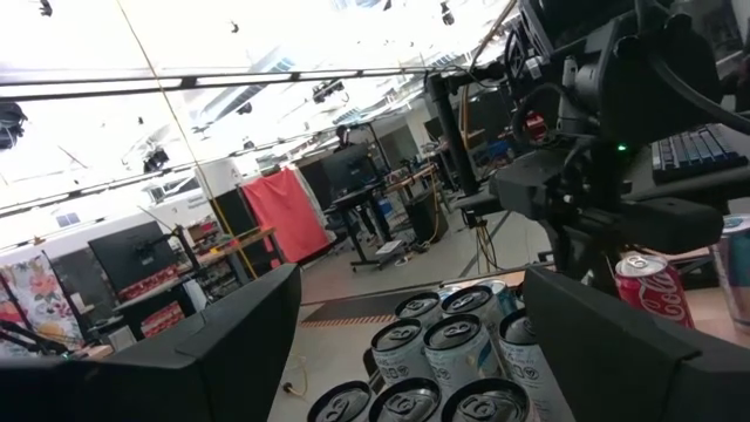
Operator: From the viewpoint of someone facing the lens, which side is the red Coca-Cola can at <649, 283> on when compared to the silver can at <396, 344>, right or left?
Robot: left
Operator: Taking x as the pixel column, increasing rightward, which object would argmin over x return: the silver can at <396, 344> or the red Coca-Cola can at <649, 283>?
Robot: the silver can
